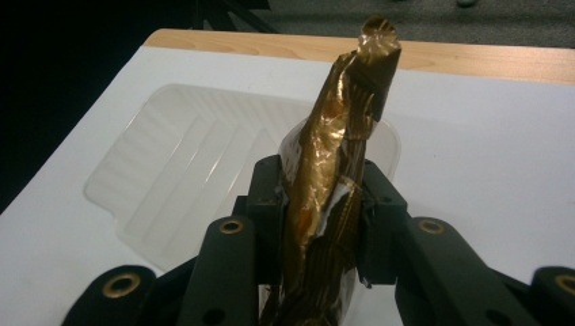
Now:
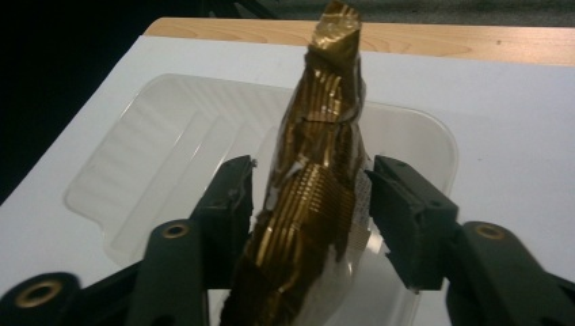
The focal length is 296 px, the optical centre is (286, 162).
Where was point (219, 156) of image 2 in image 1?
[217, 155]
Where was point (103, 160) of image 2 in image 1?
[116, 158]
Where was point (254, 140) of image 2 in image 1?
[247, 140]
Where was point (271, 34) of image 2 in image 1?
[263, 47]
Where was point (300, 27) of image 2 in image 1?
[288, 41]
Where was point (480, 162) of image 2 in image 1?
[436, 157]
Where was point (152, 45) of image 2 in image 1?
[152, 55]
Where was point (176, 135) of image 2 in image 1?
[179, 136]
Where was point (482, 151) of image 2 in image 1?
[437, 148]
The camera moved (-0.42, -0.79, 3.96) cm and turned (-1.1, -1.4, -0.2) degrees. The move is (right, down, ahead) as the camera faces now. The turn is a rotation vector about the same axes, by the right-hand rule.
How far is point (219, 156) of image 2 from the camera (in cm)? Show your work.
Same point in image 1: (217, 155)
Lens distortion: small
Corrected for the turn = (217, 155) rotated by (1.1, 1.4, 0.2) degrees = (225, 149)
Parallax in y = 149 - 156 = -7 px, too small to triangulate
Depth by eye ~ 23.8 cm
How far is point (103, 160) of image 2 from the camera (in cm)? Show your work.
Same point in image 1: (116, 158)
Lens distortion: small
Corrected for the turn = (116, 158) rotated by (1.1, 1.4, 0.2) degrees = (125, 152)
Parallax in x = 125 - 103 = 22 px
Pixels from centre = 125 - 286 = -161 px
Depth = (focal length * move right - pixels from centre * move ahead) / parallax = (296 * (-0.42) - (-161) * 3.96) / 22 = (-124.32 - (-637.56)) / 22 = 513.24 / 22 = 23.3 cm
